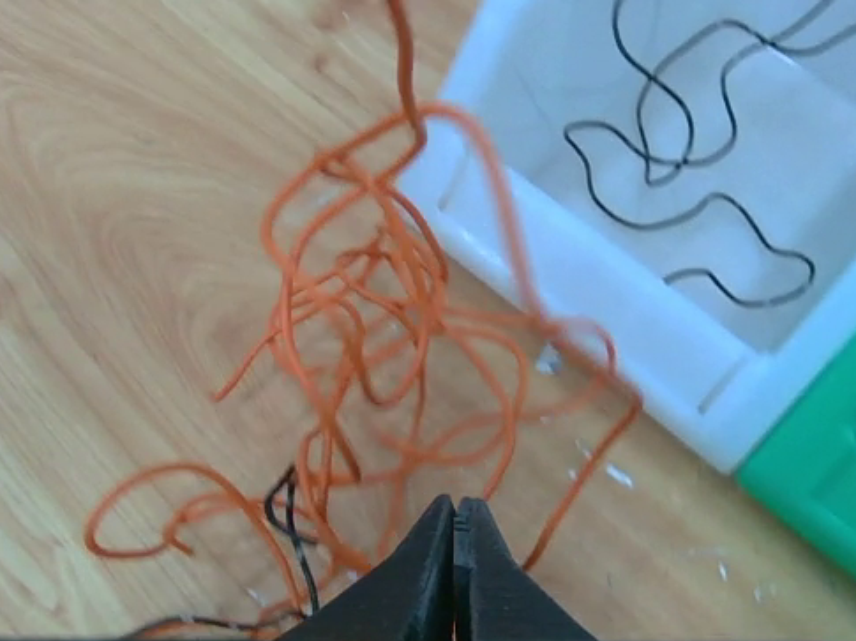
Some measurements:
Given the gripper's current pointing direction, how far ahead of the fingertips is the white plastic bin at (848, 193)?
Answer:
0.149 m
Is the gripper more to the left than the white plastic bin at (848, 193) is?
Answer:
yes
